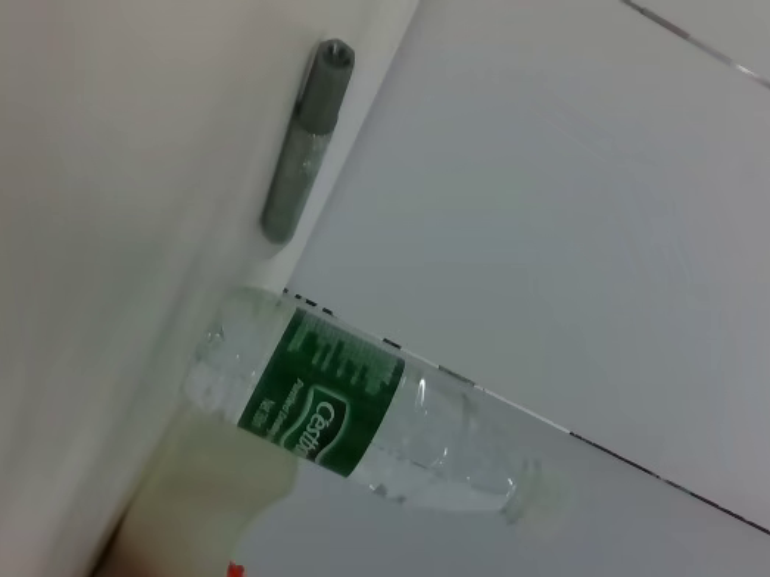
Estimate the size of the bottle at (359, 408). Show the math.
Real span ≈ 15.7 cm
Edge pixels: (207, 334), (531, 491)
Apparent span = √((531 − 207)² + (491 − 334)²) = 360 px
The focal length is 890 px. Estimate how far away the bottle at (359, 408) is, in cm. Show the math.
Distance from the camera = focal length × real span ÷ apparent span = 890 × 15.7 ÷ 360 = 38.8 cm
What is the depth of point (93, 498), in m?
0.301
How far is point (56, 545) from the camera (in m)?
0.275
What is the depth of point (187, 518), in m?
0.389
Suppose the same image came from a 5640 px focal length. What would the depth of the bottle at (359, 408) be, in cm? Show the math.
Distance from the camera = focal length × real span ÷ apparent span = 5640 × 15.7 ÷ 360 = 246.0 cm
